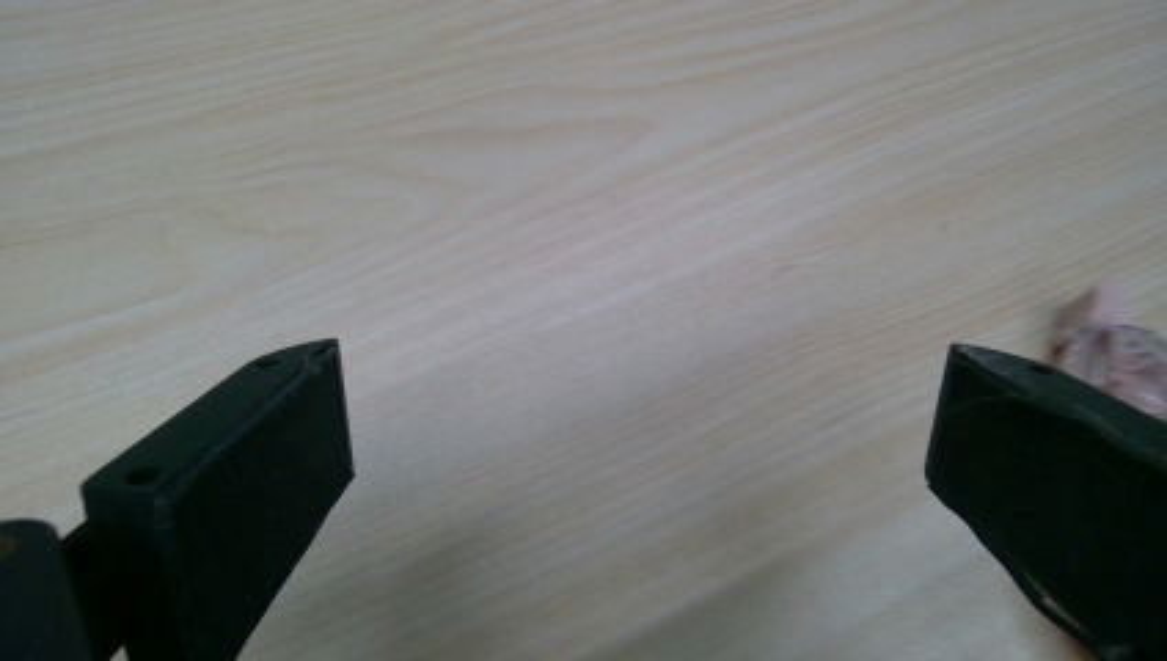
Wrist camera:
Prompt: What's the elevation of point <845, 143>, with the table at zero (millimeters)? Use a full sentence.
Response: Relative to the table, the height of point <845, 143> is 0 millimetres.

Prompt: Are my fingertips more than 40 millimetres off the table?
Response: no

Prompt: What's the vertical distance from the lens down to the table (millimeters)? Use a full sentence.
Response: The camera is 122 millimetres above the table.

